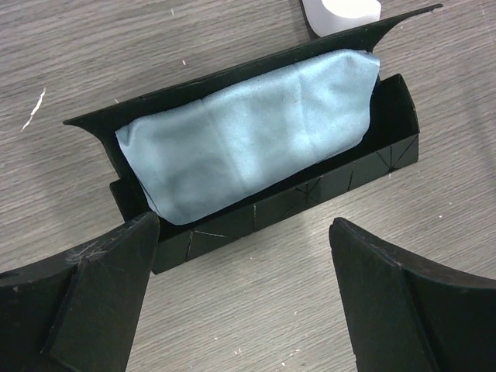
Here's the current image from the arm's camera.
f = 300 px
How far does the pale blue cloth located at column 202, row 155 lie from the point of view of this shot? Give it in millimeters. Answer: 163 millimeters
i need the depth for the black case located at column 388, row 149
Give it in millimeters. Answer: 163 millimeters
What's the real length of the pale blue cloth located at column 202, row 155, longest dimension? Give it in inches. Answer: 5.4 inches
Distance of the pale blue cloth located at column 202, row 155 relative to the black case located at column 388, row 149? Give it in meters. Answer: 0.100 meters
